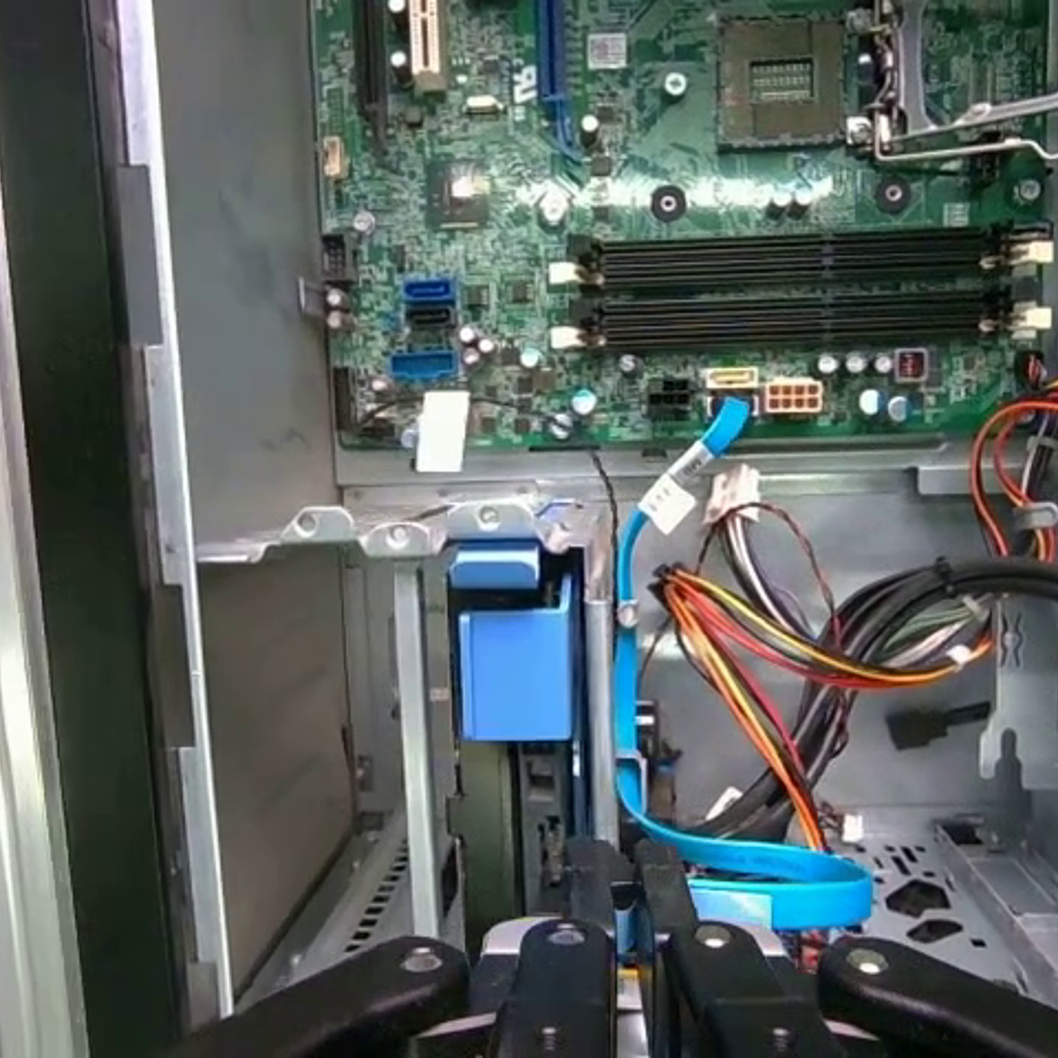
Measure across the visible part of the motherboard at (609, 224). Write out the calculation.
Physical size ≈ 24.0 cm
Edge pixels: (325, 224), (1043, 224)
Size in pixels = 1043 − 325 = 718 px
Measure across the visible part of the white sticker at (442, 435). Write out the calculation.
Physical size ≈ 2.5 cm
Edge pixels: (439, 472), (446, 390)
Size in pixels = √((446 − 439)² + (472 − 390)²) = 82 px
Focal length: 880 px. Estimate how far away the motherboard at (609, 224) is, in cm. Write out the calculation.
Distance from the camera = focal length × physical size / size in pixels = 880 × 24.0 / 718 = 29.4 cm
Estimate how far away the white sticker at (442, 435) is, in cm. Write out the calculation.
Distance from the camera = focal length × physical size / size in pixels = 880 × 2.5 / 82 = 26.8 cm
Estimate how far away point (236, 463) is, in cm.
24.4
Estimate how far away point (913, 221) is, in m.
0.29
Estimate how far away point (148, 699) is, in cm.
16.2
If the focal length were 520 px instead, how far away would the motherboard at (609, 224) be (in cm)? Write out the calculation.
Distance from the camera = focal length × physical size / size in pixels = 520 × 24.0 / 718 = 17.4 cm
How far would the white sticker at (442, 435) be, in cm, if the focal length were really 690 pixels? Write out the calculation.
Distance from the camera = focal length × physical size / size in pixels = 690 × 2.5 / 82 = 21.0 cm
